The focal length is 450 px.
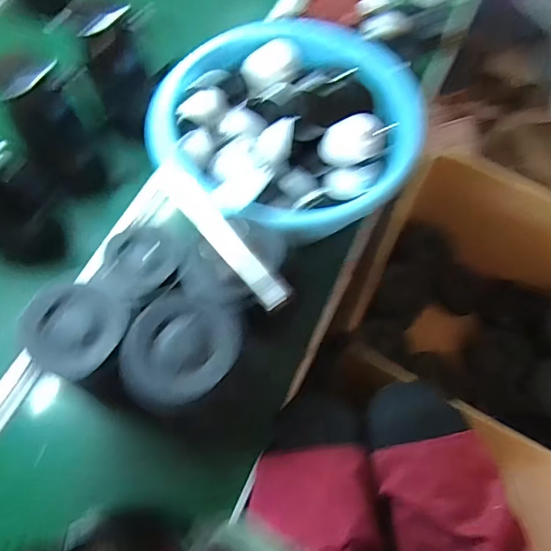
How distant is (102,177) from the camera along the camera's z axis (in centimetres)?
76.3

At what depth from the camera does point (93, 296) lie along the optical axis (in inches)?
20.31

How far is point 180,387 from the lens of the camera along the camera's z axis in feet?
1.49

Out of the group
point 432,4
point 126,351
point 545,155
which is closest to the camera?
point 126,351

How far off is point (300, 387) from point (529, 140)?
1757mm

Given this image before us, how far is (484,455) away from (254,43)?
0.67 m

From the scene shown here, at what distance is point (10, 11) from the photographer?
80.0 centimetres

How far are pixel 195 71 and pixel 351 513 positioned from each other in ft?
2.09

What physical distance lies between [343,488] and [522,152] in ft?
6.20

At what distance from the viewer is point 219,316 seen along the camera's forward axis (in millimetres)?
493

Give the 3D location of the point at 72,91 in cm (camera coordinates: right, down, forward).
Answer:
(-30.6, -27.8, 67.6)

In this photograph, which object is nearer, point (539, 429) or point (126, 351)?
point (126, 351)

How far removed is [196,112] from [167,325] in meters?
0.34

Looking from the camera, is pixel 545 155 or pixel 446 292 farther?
pixel 545 155

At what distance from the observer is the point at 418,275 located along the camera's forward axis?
3.759ft

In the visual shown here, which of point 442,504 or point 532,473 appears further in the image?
point 532,473

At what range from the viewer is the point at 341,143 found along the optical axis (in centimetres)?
64.9

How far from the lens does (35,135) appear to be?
66.1cm

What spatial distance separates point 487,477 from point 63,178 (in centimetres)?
73.7

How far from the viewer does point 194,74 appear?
26.73 inches

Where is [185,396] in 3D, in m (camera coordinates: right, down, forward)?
(-0.091, 0.123, 0.455)

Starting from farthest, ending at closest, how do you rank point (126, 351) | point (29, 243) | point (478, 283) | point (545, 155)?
1. point (545, 155)
2. point (478, 283)
3. point (29, 243)
4. point (126, 351)

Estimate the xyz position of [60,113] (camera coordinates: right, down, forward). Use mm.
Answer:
(-324, -244, 676)
